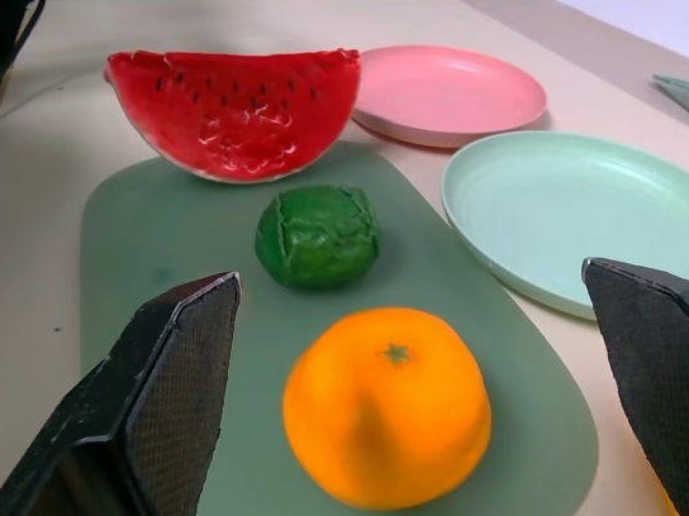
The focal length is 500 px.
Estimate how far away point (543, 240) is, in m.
0.311
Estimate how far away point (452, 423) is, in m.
0.161
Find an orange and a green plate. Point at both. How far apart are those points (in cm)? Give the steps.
Orange: at (388, 407), depth ≈ 15.7 cm
Green plate: at (540, 201), depth ≈ 34.5 cm
Offset in the image plane ≈ 14.3 cm
Depth offset = 34.5 - 15.7 = 18.8 cm
Total distance = sqrt(offset in the image plane^2 + depth offset^2) = sqrt(14.3^2 + 18.8^2) = 23.6 cm
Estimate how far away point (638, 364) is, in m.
0.082
